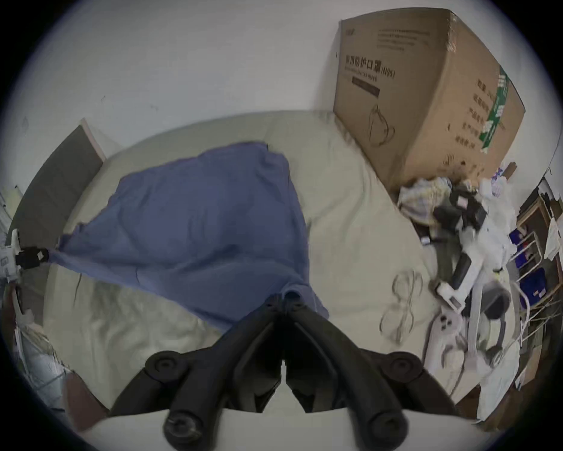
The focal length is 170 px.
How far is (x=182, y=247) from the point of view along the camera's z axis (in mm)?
292

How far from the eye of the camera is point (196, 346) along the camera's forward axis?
21.3 centimetres

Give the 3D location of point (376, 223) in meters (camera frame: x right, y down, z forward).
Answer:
(0.208, -0.004, 0.335)

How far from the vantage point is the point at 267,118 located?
65.4 centimetres

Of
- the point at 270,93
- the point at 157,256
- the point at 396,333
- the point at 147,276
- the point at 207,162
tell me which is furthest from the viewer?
the point at 270,93

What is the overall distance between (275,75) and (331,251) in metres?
0.777

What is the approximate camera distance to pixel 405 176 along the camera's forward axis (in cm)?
34.7

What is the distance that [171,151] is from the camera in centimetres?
55.1

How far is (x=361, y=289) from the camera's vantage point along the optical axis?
26.2 centimetres

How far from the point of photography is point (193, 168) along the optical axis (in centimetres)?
43.4

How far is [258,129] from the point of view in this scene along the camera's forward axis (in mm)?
584

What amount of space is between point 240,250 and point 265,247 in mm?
43

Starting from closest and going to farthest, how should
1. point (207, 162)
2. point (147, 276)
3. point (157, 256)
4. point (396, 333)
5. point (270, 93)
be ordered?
point (396, 333) → point (147, 276) → point (157, 256) → point (207, 162) → point (270, 93)

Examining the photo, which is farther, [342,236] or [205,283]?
[342,236]

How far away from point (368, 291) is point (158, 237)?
431 millimetres

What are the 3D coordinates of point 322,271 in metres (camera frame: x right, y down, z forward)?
(0.071, 0.080, 0.284)

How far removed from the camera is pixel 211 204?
35.4 centimetres

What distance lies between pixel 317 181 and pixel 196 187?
30.6cm

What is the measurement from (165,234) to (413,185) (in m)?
0.596

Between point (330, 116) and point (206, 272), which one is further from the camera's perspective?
point (330, 116)

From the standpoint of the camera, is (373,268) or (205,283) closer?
(205,283)

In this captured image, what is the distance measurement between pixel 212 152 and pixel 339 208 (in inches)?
15.96

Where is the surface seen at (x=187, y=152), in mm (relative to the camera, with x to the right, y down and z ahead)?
(-345, -264, 527)
